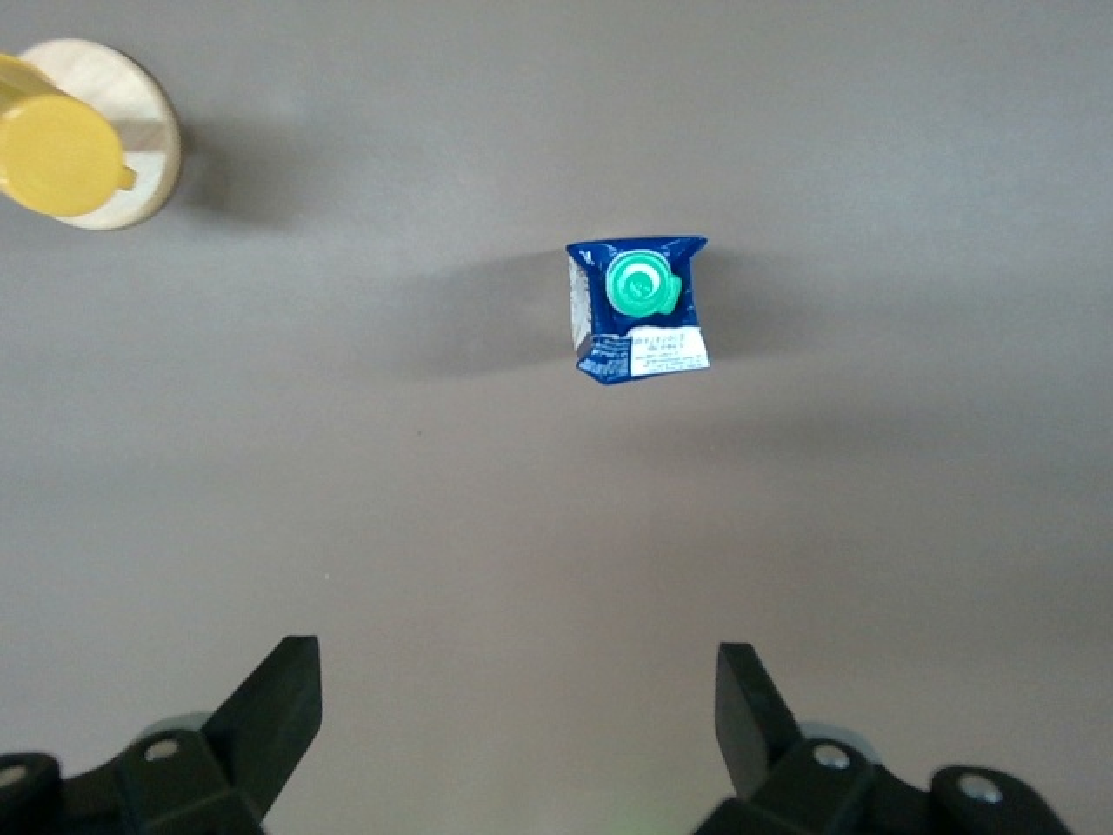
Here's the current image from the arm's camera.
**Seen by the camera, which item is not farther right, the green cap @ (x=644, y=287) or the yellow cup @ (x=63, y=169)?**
the yellow cup

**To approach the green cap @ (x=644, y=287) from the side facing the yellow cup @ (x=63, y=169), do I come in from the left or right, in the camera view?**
left

